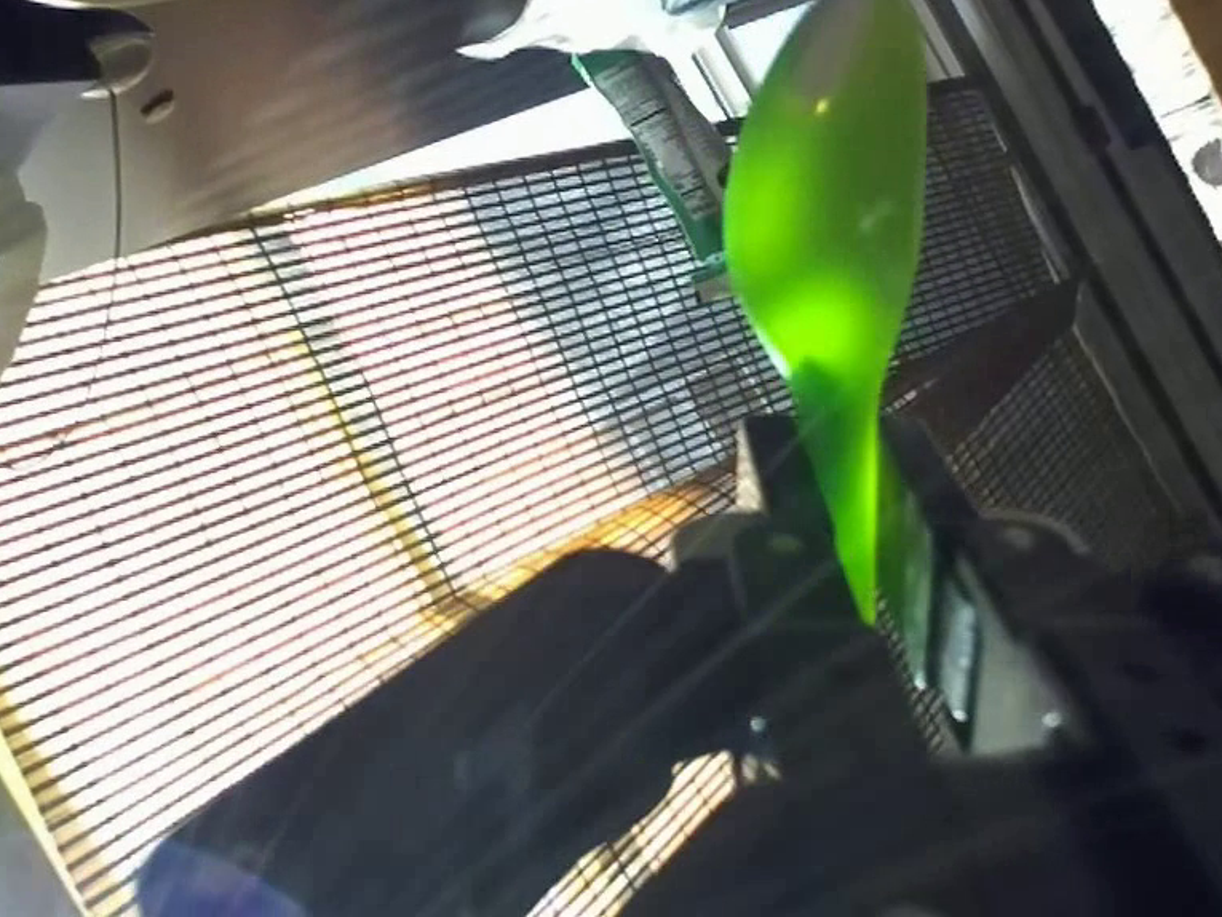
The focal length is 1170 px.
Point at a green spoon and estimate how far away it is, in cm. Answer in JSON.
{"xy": [829, 160], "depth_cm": 15.4}
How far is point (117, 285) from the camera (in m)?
1.099
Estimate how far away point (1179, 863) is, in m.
0.077
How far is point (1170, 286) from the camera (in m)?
2.036
